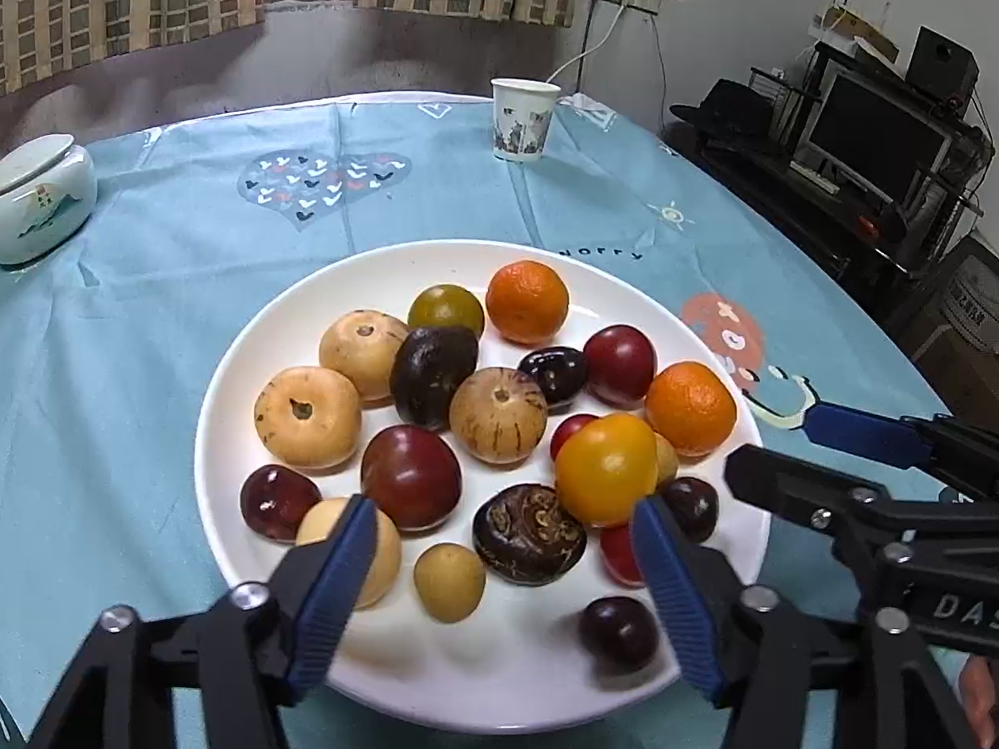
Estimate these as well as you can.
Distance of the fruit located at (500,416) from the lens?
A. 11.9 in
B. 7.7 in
B.
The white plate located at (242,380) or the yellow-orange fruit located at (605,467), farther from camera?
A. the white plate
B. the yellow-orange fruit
A.
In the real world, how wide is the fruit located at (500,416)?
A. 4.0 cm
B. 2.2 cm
A.
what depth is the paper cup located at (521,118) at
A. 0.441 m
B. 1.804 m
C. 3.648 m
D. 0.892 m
A.
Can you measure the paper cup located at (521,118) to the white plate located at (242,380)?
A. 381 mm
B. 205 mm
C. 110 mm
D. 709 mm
A.
